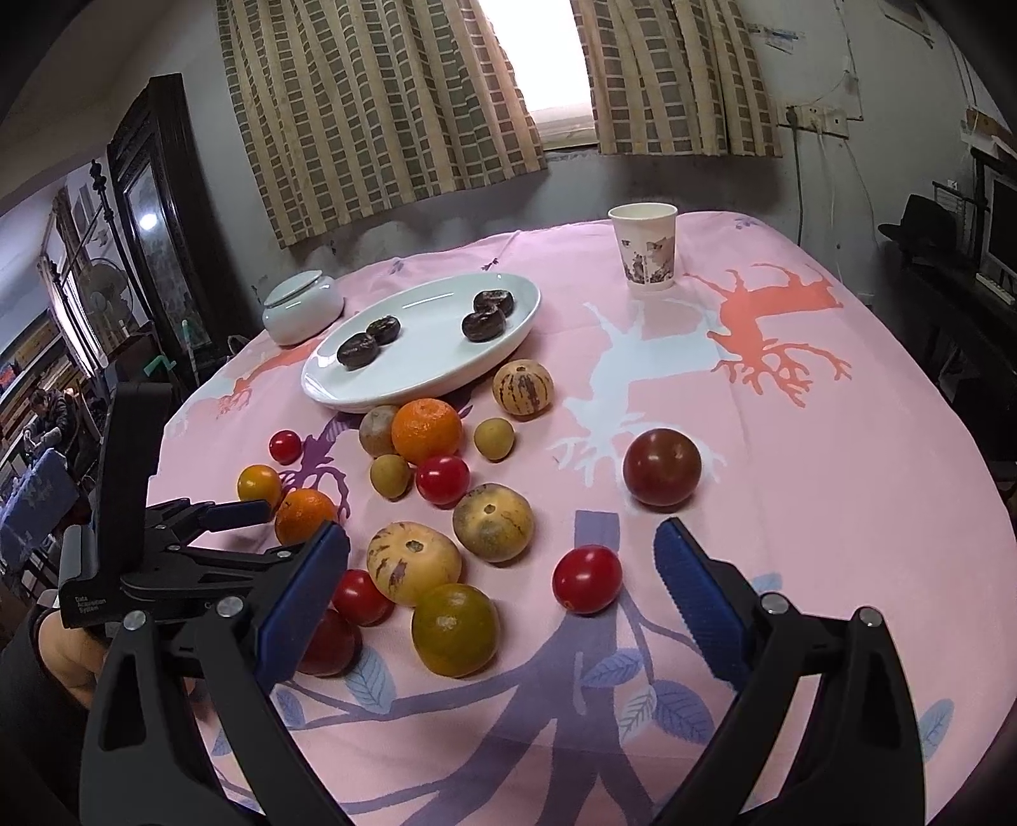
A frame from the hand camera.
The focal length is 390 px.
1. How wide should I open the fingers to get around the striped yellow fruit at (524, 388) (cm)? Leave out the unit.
4.1
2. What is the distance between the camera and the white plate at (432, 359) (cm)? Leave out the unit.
36.8
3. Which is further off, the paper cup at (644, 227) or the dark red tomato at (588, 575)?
paper cup
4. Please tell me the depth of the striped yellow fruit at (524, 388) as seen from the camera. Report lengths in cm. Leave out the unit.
25.9
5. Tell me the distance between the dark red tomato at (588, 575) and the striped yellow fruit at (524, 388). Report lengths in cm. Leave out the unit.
14.0
